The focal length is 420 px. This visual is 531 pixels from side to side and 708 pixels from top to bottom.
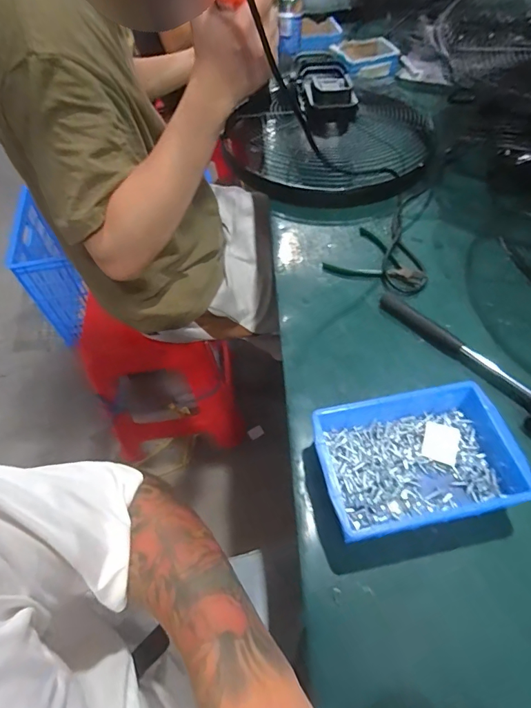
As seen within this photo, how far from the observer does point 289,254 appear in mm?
715

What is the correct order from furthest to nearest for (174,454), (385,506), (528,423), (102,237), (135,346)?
(174,454) → (135,346) → (102,237) → (528,423) → (385,506)

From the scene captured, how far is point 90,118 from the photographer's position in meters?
0.513

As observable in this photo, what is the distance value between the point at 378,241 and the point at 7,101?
55.8 cm

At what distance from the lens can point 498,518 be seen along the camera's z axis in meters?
0.448

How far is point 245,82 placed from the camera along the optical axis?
0.504 metres

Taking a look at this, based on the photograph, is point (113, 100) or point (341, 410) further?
point (113, 100)

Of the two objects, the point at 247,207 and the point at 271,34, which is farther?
the point at 247,207

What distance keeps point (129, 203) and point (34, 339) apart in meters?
1.476

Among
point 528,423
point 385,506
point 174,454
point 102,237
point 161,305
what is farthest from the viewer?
point 174,454

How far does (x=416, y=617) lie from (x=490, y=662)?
66 mm

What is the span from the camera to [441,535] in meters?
0.439

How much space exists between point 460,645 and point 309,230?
61.5cm

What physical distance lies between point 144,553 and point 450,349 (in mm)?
458

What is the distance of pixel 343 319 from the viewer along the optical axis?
61.9 centimetres

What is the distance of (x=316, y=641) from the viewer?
0.398 metres

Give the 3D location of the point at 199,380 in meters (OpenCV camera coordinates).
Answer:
(-0.170, 0.069, 1.083)

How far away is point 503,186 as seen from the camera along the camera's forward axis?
0.768 m

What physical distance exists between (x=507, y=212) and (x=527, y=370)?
34.0 cm

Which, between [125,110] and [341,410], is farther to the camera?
[125,110]

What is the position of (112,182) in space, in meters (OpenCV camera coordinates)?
(-0.195, -0.218, 0.533)

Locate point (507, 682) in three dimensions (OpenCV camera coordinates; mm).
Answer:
(210, 284, 364)

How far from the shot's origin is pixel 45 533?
0.908 ft
